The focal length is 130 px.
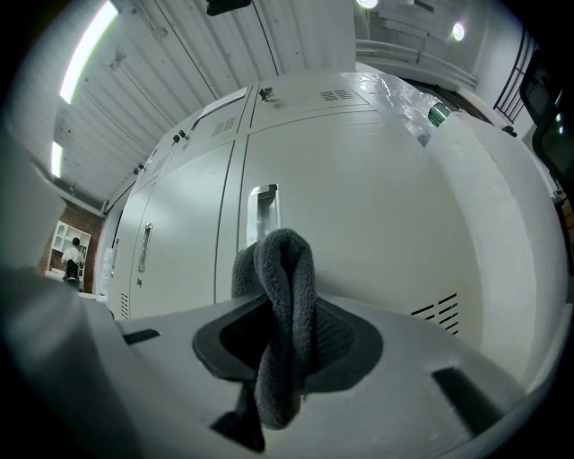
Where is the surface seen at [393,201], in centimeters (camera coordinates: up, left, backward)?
(2.8, -11.9, -12.9)

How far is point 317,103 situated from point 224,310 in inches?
14.62

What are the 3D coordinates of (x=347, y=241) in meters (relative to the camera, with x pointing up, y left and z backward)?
(-0.015, -0.060, -0.128)

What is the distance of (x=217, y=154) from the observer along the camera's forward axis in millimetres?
240

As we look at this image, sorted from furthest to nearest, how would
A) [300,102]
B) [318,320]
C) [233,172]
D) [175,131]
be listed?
1. [175,131]
2. [300,102]
3. [233,172]
4. [318,320]

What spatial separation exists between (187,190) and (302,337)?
0.954 ft

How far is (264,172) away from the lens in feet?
0.61

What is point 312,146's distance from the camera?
7.23 inches

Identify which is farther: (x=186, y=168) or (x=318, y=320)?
(x=186, y=168)

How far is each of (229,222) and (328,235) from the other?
0.12 metres

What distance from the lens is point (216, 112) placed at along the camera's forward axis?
0.36 m

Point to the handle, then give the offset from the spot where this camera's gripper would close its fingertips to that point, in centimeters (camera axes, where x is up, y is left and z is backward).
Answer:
[263, 208], offset (7.5, 2.3, -5.8)

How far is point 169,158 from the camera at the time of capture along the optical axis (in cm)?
32.8

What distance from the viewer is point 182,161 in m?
0.28

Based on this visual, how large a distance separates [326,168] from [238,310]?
17.6cm

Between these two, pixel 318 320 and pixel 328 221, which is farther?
pixel 328 221

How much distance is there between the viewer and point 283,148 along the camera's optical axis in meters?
0.20

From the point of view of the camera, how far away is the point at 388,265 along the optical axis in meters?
0.11

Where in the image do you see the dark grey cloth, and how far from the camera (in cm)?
(284,268), 9.7 cm
